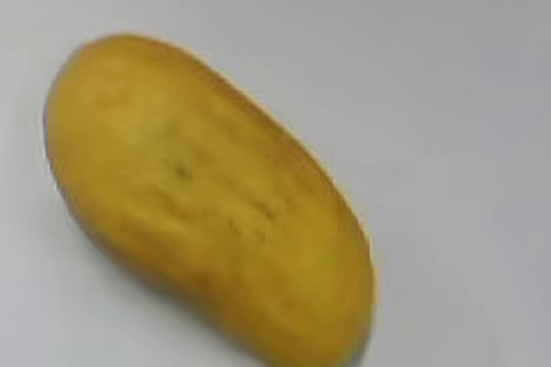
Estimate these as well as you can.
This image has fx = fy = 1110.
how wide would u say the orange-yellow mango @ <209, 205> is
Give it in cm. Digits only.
5.6
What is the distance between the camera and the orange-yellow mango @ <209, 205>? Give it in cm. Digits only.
29.5
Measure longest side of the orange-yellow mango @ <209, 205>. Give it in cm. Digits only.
11.2
